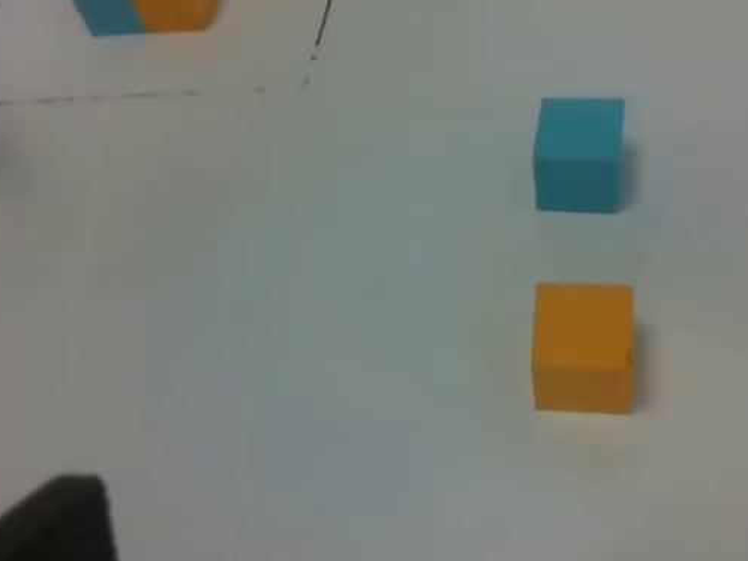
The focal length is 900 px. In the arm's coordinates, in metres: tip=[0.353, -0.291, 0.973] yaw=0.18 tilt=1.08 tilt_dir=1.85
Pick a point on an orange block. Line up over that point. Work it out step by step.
Orange block: pixel (583, 332)
Going straight down, the gripper lands: below the picture
Gap right in the picture ≈ 0.035 m
Gap up in the picture ≈ 0.157 m
Picture right, in the arm's axes = (cos(yaw), sin(yaw)) = (cos(0.18), sin(0.18)) = (0.984, 0.179)
Picture up, in the arm's axes = (-sin(yaw), cos(yaw)) = (-0.179, 0.984)
Move = gap right * picture right + gap up * picture up = 0.035 * (0.984, 0.179) + 0.157 * (-0.179, 0.984) = (0.006, 0.161) m
New position = tip + move = (0.353, -0.291) + (0.006, 0.161) = (0.359, -0.130) m
Length of the move = sqrt(0.006^2 + 0.161^2) = 0.161 m
Already lined up (within 0.02 m)? 0.161 >= 0.02, so no
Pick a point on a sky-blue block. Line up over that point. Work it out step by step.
Sky-blue block: pixel (577, 156)
Going straight down, the gripper lands: below the picture
Gap right in the picture ≈ 0.043 m
Gap up in the picture ≈ 0.248 m
Picture right, in the arm's axes = (cos(yaw), sin(yaw)) = (cos(0.18), sin(0.18)) = (0.984, 0.179)
Picture up, in the arm's axes = (-sin(yaw), cos(yaw)) = (-0.179, 0.984)
Move = gap right * picture right + gap up * picture up = 0.043 * (0.984, 0.179) + 0.248 * (-0.179, 0.984) = (-0.002, 0.252) m
New position = tip + move = (0.353, -0.291) + (-0.002, 0.252) = (0.351, -0.039) m
Length of the move = sqrt((-0.002)^2 + 0.252^2) = 0.252 m
Already lined up (within 0.02 m)? 0.252 >= 0.02, so no
